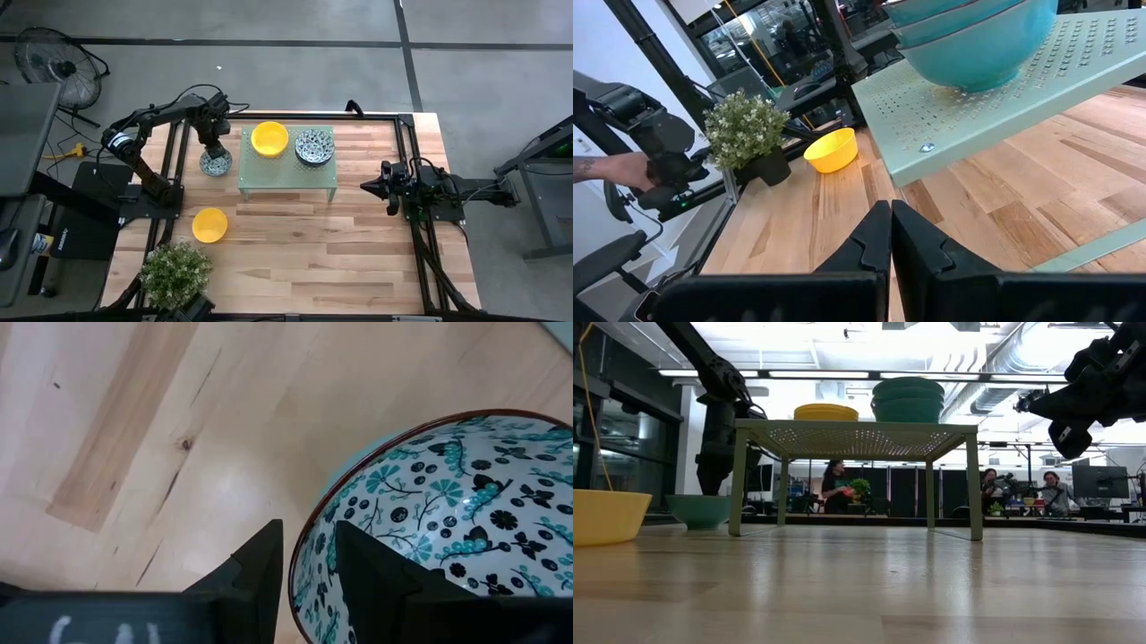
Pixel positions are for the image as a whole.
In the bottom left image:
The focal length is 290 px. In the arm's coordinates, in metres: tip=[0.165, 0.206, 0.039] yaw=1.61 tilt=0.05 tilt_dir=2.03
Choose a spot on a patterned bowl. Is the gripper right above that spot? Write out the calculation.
Patterned bowl: at (448, 510)
Spot straight below the gripper: (304, 496)
Offset right in the picture ≈ 0.072 m
Offset up in the picture ≈ -0.006 m
Picture right, in the arm's axes = (cos(yaw), sin(yaw)) = (cos(1.61), sin(1.61)) = (-0.039, 0.999)
Picture up, in the arm's axes = (-sin(yaw), cos(yaw)) = (-0.999, -0.039)
Move = offset right × picture right + offset up × picture up = 0.072 × (-0.039, 0.999) + (-0.006) × (-0.999, -0.039) = (0.003, 0.072) m
Goal = tip + move = (0.165, 0.206) + (0.003, 0.072) = (0.168, 0.278) m
Distance to move = √(0.003² + 0.072²) = 0.072 m
Lined up (within 0.02 m)? 0.072 ≥ 0.02, so no
